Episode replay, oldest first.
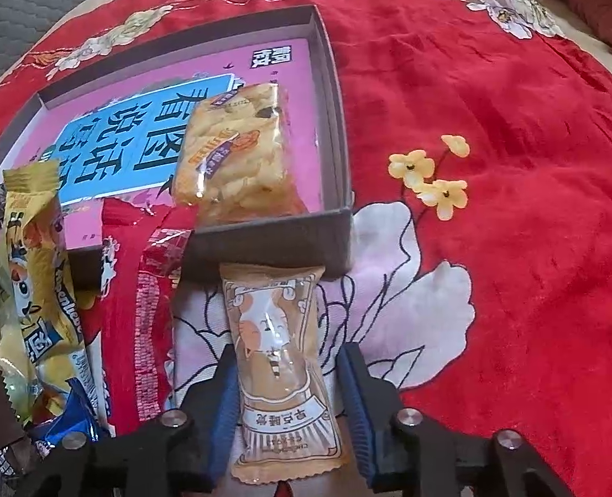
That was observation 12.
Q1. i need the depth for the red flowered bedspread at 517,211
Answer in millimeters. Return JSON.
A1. {"estimate_mm": 130}

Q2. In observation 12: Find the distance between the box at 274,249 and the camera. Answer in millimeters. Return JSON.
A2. {"estimate_mm": 118}

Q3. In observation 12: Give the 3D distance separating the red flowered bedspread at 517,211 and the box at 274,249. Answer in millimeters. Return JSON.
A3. {"estimate_mm": 108}

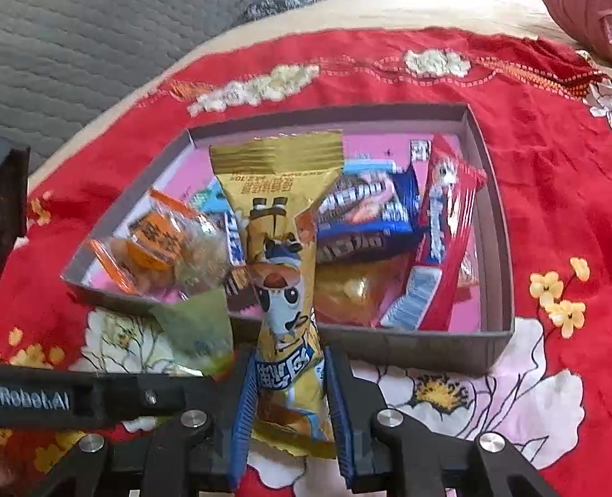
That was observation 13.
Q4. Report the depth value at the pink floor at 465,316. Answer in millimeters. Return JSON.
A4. {"estimate_mm": 157}

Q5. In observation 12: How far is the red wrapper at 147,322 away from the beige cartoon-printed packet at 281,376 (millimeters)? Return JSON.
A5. {"estimate_mm": 45}

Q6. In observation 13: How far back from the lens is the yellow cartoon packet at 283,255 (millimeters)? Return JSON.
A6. {"estimate_mm": 87}

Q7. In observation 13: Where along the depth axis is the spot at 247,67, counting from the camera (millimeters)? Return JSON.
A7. {"estimate_mm": 538}

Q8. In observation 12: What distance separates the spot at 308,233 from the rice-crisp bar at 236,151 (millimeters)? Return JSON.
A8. {"estimate_mm": 44}

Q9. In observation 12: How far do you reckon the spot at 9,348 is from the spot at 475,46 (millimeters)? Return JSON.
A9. {"estimate_mm": 366}

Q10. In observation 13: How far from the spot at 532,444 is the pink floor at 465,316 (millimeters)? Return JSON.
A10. {"estimate_mm": 75}

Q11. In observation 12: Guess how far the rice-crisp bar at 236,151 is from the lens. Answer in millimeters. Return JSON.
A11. {"estimate_mm": 124}

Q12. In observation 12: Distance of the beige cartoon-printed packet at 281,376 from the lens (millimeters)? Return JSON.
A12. {"estimate_mm": 101}

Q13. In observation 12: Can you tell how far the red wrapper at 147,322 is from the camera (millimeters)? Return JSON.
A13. {"estimate_mm": 93}

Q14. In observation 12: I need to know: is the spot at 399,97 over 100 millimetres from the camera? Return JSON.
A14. {"estimate": true}

